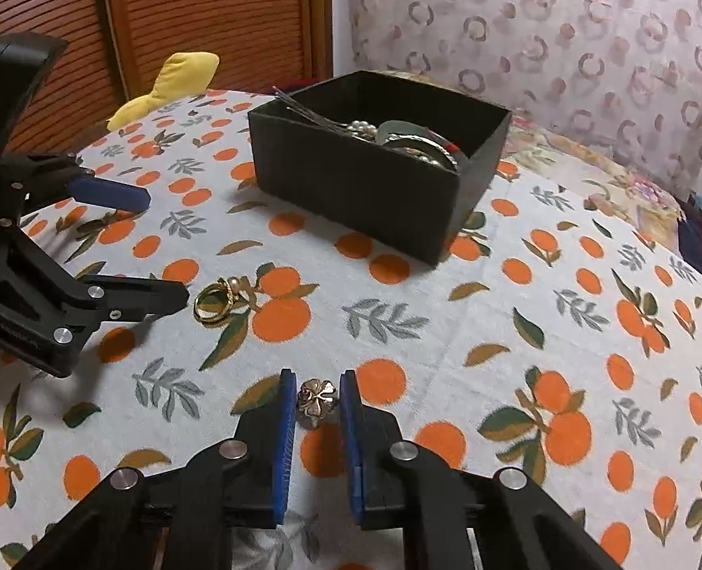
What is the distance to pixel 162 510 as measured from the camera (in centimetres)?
5.6

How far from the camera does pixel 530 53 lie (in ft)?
4.58

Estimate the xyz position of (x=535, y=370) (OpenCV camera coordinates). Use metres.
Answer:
(0.085, 0.038, 0.143)

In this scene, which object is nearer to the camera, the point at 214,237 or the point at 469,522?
the point at 469,522

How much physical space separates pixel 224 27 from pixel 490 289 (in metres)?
1.04

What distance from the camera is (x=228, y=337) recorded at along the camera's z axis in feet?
0.49

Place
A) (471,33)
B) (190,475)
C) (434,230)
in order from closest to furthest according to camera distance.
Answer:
(190,475) < (434,230) < (471,33)

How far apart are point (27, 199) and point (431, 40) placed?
6.976 feet

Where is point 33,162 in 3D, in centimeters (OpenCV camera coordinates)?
(-18.2, -7.5, 13.5)

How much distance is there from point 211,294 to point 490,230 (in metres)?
0.17

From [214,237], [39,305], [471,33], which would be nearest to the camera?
[39,305]

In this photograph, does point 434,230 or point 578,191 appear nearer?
point 434,230

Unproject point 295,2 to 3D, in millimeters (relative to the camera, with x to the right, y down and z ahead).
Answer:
(-164, -977, 928)

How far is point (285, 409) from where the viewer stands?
94 mm

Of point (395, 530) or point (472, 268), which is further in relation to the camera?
point (472, 268)

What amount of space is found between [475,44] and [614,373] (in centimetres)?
201.8

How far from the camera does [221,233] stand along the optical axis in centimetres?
19.6

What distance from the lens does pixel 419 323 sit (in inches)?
6.26

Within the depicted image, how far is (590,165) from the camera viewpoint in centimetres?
93.4

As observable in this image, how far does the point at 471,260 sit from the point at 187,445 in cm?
16.5

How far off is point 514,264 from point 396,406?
4.37 inches

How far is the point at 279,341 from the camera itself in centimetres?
15.0

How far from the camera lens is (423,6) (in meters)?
1.51
